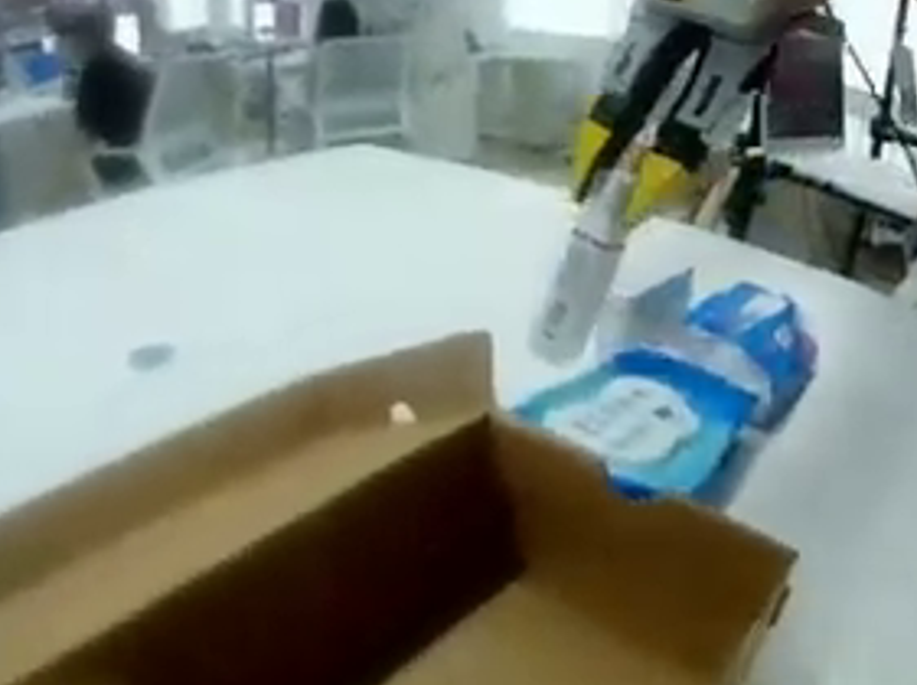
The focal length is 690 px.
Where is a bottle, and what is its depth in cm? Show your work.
Position in the image: (585, 275)
Opposite edges: (550, 362), (629, 165)
Size in the image = sqrt((629 - 550)^2 + (362 - 165)^2) = 212 px
Real size: about 12.6 cm
Distance = focal length * real size / size in the image = 690 * 12.6 / 212 = 41.0 cm
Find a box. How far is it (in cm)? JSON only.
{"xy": [419, 660], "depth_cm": 29.3}
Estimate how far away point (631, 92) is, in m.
0.361
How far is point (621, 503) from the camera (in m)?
0.286
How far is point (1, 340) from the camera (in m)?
0.509
